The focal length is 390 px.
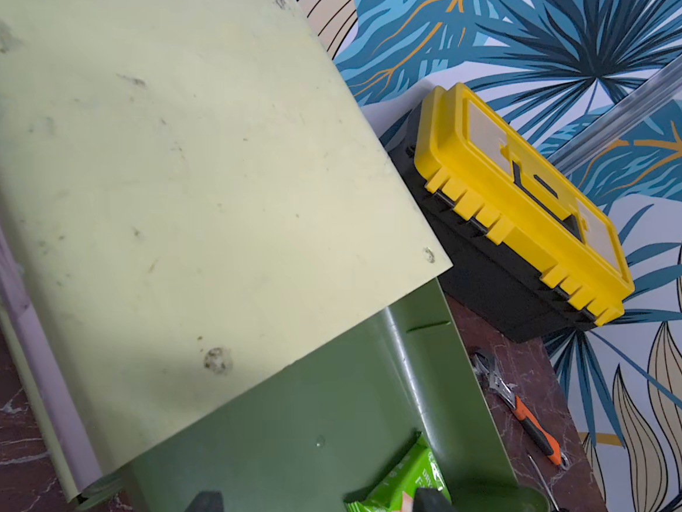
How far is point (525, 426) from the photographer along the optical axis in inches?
22.27

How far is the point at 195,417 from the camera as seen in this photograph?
11.2 cm

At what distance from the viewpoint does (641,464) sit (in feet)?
2.051

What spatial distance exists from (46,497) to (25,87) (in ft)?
0.821

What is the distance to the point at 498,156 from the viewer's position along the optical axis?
49.9 cm

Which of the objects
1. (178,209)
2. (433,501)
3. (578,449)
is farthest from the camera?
(578,449)

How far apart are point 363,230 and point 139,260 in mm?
107

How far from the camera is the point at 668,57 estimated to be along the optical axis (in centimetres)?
66.2

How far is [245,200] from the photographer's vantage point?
6.31 inches

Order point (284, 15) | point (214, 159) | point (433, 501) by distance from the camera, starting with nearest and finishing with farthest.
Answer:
point (433, 501), point (214, 159), point (284, 15)

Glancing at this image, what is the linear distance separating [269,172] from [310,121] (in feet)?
0.163

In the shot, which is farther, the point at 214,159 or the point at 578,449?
the point at 578,449

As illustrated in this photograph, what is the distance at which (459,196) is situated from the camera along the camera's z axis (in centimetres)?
47.4

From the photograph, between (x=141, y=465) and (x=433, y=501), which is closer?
(x=433, y=501)

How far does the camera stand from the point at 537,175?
54.6 centimetres

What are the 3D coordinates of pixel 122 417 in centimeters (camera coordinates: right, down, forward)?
(-6.4, 4.5, 10.9)

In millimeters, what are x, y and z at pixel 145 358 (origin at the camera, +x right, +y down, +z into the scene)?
(-59, 29, 113)

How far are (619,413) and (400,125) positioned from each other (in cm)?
56.7

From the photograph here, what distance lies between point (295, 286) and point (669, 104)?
79.7 cm

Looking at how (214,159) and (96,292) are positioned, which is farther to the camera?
(214,159)

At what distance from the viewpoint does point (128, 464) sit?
11.6cm

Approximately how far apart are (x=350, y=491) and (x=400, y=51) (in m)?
0.514

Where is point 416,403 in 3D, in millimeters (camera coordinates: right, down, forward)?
(52, 97, 274)
